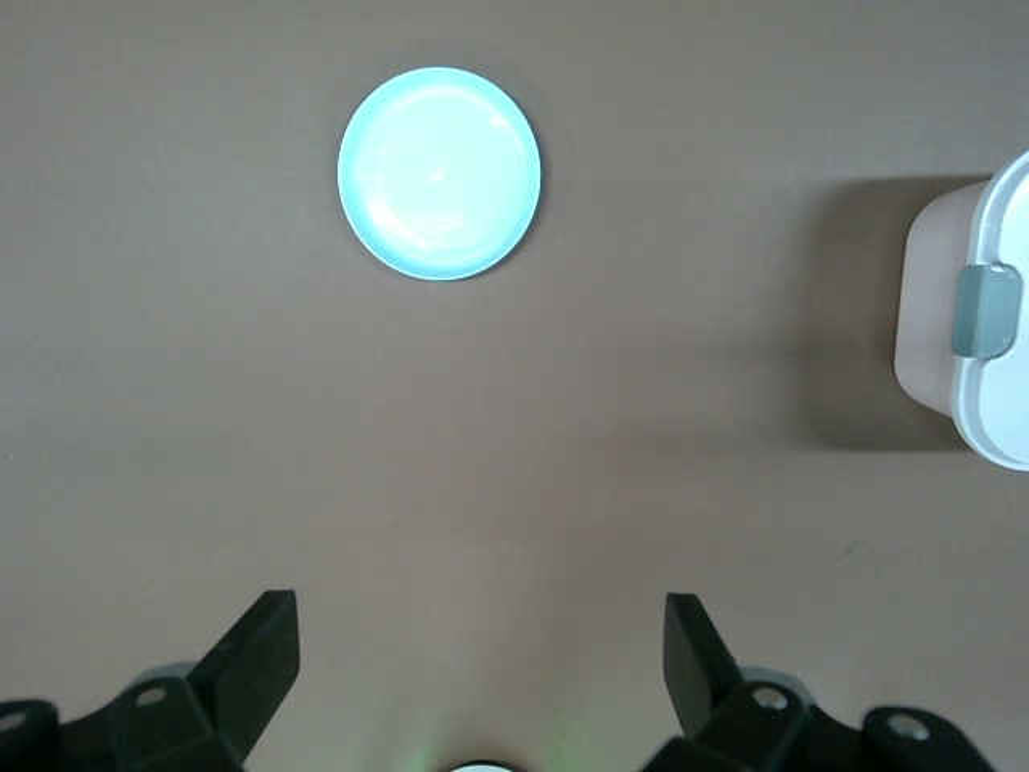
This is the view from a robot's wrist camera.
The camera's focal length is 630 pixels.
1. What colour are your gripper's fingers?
Black
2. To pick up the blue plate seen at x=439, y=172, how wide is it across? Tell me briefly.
roughly 18.6 cm
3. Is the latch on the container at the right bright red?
No, the latch on the container is a muted grey-blue.
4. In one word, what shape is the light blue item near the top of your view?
Round
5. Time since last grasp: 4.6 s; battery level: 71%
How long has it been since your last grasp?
4.6 seconds
